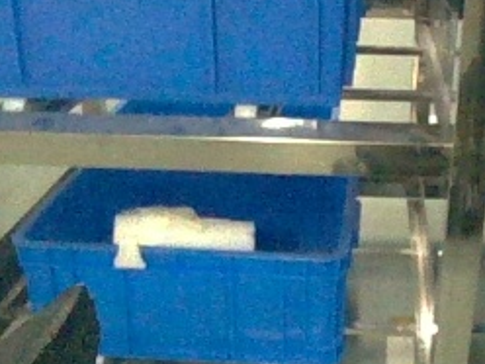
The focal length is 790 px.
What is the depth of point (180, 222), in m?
0.99
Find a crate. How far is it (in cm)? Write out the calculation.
Location: (268, 304)
Endpoints: (21, 257), (345, 274)
Span in the image = √((345 - 21)² + (274 - 257)²) = 324 px
True span ≈ 40.8 cm
Depth = focal length · true span / span in the image = 790 · 40.8 / 324 = 99.5 cm
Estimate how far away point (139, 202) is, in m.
1.26
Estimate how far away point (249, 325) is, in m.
1.01
